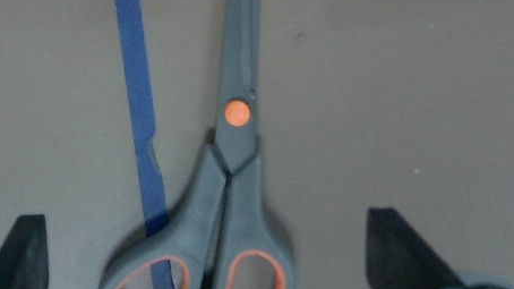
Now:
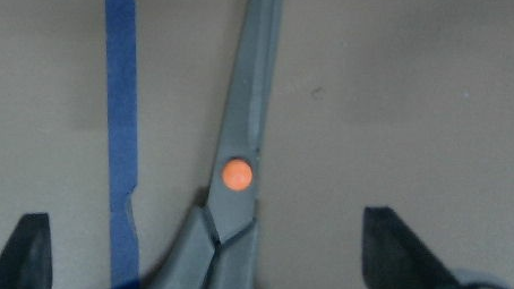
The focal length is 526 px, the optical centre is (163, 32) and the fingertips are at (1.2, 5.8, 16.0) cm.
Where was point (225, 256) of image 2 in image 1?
[235, 183]
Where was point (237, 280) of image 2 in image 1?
[247, 203]
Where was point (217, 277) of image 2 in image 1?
[230, 201]
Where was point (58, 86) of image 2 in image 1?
[80, 55]
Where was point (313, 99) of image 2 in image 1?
[296, 43]
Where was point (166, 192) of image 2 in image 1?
[182, 133]
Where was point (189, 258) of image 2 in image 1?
[205, 188]
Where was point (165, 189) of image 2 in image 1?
[180, 131]
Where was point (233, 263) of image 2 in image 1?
[243, 189]
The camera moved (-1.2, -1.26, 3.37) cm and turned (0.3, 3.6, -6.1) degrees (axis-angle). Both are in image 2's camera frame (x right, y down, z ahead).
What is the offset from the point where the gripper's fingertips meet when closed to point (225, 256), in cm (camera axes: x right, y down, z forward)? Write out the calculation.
In image 1: (235, 183)
Lens distortion: small
Without the rotation = (235, 183) rotated by (-0.3, -3.6, 6.1) degrees = (185, 190)
Disparity in y = 190 - 256 = -66 px
Pixels from centre = 190 - 32 = 158 px
Depth = (focal length * move down - pixels from centre * move ahead) / disparity = (526 * (-1.26) - 158 * 3.37) / (-66) = (-662.76 - 532.46) / (-66) = -1195.22 / (-66) = 18.1 cm
Right of the camera = (x - centre x) * depth / focal length = (225 - 163) * 18.1 / 526 = 2.1 cm
Down from the camera = (y - centre y) * depth / focal length = (256 - 32) * 18.1 / 526 = 7.7 cm
Offset = (right, down, depth) - fingertips = (2.1, 7.7, 18.1) - (1.2, 5.8, 16.0) = (0.9, 1.9, 2.1) cm
Between the fingers? no
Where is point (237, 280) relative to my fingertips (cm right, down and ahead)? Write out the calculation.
In image 1: (247, 203)
Lens distortion: small
Without the rotation = (247, 203) rotated by (-0.3, -3.6, 6.1) degrees = (195, 211)
Disparity in y = 211 - 280 = -69 px
Pixels from centre = 211 - 32 = 179 px
Depth = (focal length * move down - pixels from centre * move ahead) / disparity = (526 * (-1.26) - 179 * 3.37) / (-69) = (-662.76 - 603.23) / (-69) = -1265.99 / (-69) = 18.3 cm
Right of the camera = (x - centre x) * depth / focal length = (237 - 163) * 18.3 / 526 = 2.6 cm
Down from the camera = (y - centre y) * depth / focal length = (280 - 32) * 18.3 / 526 = 8.6 cm
Offset = (right, down, depth) - fingertips = (2.6, 8.6, 18.3) - (1.2, 5.8, 16.0) = (1.4, 2.8, 2.3) cm
Between the fingers? no
